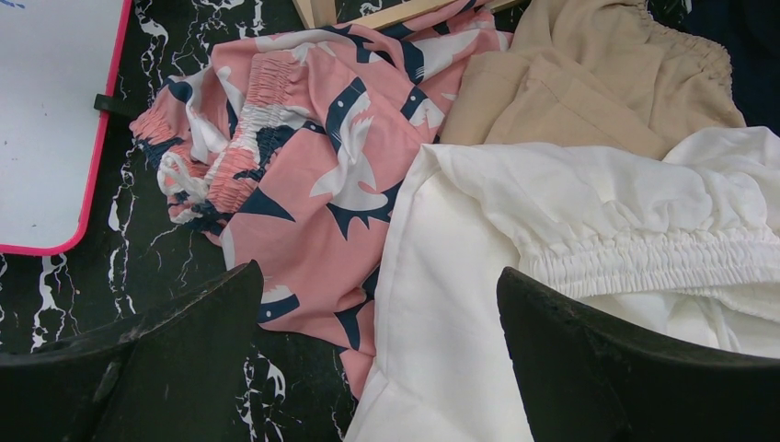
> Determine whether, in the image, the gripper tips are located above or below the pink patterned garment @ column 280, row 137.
below
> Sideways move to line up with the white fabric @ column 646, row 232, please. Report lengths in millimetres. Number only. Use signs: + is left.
-172
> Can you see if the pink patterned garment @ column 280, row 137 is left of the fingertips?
yes
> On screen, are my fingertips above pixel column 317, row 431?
yes
